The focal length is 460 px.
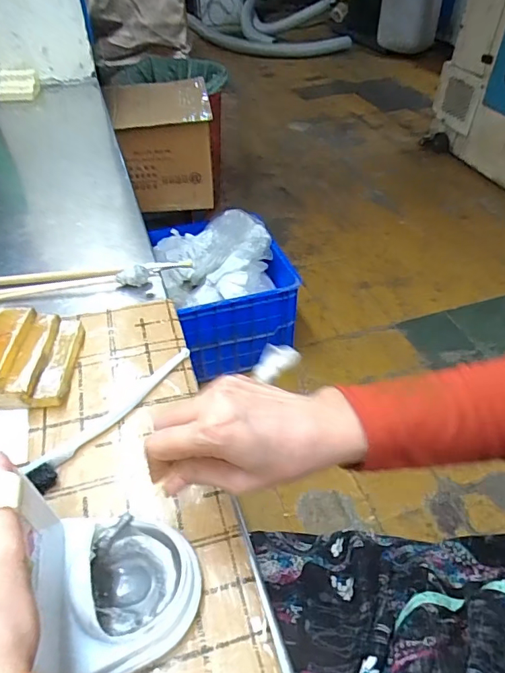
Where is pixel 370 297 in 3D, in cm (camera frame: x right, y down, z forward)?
(46.3, -15.2, 180.7)

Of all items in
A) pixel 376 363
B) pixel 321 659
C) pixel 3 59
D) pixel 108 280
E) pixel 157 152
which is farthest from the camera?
pixel 376 363

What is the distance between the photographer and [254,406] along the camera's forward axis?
0.278 m

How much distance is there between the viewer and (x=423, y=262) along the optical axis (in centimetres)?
199.2

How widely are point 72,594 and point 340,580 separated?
0.207 metres

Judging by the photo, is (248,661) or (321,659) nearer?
(248,661)

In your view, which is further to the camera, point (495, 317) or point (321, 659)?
point (495, 317)

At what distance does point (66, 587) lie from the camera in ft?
0.889

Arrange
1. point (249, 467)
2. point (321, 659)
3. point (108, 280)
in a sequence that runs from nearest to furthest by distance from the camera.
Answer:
1. point (249, 467)
2. point (321, 659)
3. point (108, 280)

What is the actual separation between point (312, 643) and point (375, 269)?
5.837 ft

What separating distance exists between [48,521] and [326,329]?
1.410 m

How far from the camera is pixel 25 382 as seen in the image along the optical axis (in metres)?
0.389

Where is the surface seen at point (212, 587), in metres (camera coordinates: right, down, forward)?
(-0.026, 0.163, 0.300)

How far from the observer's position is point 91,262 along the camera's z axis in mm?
572

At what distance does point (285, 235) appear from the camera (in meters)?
2.154

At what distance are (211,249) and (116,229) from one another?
78.7 cm

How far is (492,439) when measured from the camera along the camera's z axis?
12.39 inches

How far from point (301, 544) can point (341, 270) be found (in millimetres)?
1619

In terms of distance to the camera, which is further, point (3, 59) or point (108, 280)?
point (3, 59)

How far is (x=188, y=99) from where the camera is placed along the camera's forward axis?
136.7cm

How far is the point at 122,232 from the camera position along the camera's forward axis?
0.622 m

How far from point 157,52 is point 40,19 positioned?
123.2 centimetres

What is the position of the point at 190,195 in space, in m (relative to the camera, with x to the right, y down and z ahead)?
(-0.190, -0.431, 1.411)
